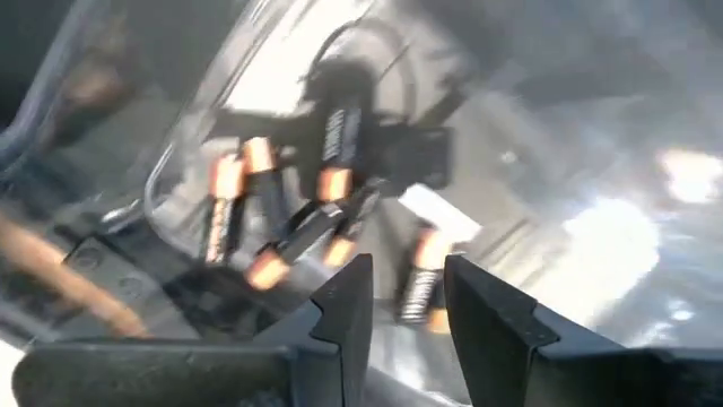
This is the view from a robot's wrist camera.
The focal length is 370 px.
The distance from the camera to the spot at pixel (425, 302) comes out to 7.0 inches.
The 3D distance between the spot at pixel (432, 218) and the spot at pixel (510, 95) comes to 2.6 inches.
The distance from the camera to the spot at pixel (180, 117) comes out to 6.2 inches.
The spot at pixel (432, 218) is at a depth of 6.9 inches.
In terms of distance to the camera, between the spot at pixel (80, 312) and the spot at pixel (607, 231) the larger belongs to the spot at pixel (607, 231).
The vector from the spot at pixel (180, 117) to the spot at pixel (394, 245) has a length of 4.5 inches.
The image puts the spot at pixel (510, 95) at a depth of 6.4 inches.
